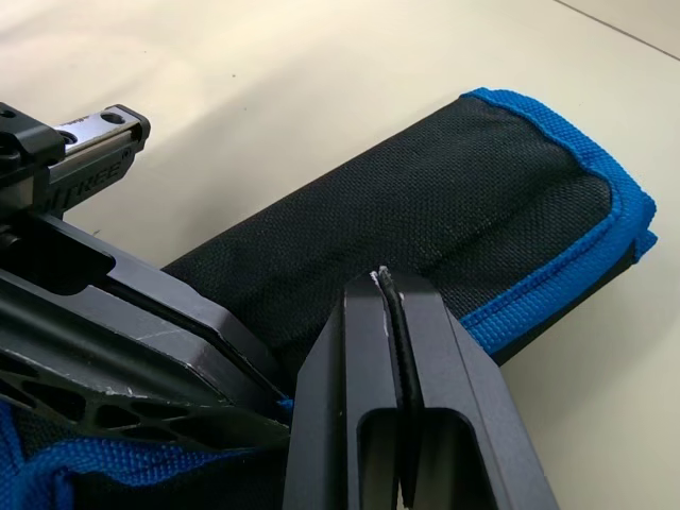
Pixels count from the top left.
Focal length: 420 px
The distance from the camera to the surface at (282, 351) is 102 millimetres.
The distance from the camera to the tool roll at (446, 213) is 111 millimetres.
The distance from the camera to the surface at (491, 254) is 105 millimetres.
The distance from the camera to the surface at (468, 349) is 66 millimetres.
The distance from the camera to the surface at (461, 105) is 139 millimetres.
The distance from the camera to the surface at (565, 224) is 106 millimetres.
